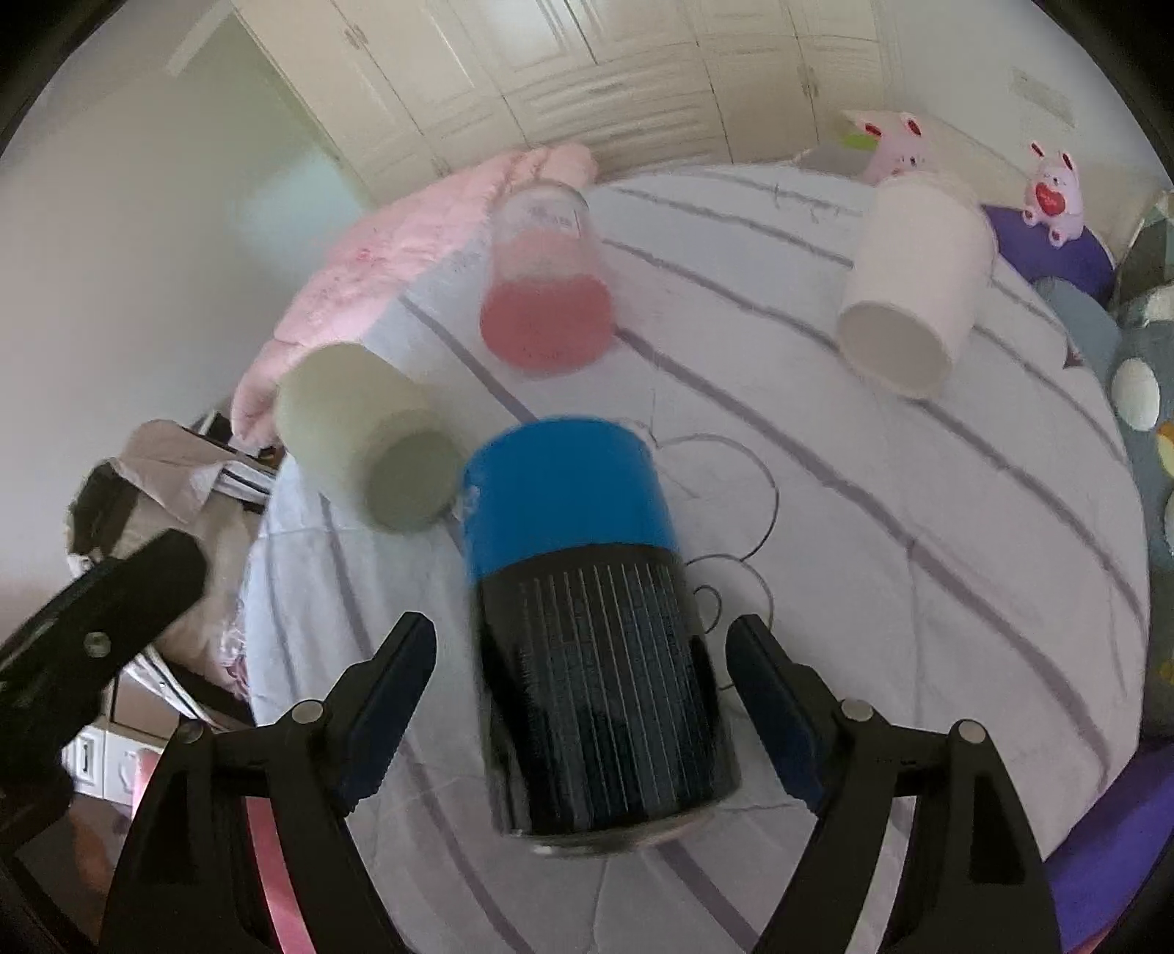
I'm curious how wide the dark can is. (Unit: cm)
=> Approximately 5.4 cm.
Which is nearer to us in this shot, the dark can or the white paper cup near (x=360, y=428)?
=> The nearer one is the dark can.
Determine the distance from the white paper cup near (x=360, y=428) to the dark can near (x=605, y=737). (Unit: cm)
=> Looks like 15.0 cm.
